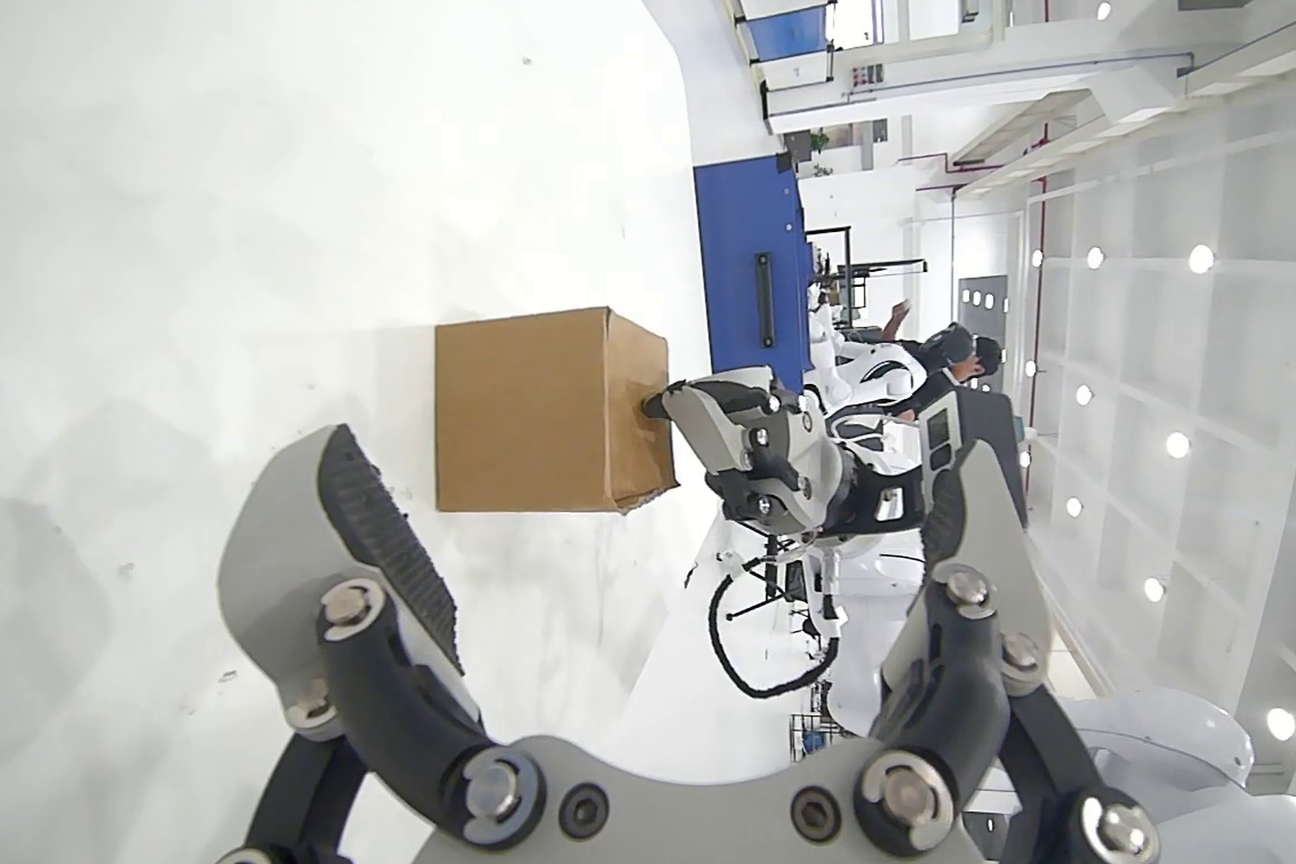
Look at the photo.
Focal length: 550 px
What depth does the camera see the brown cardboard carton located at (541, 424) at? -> 0.222 m
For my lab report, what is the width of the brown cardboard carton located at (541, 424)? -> 0.086 m
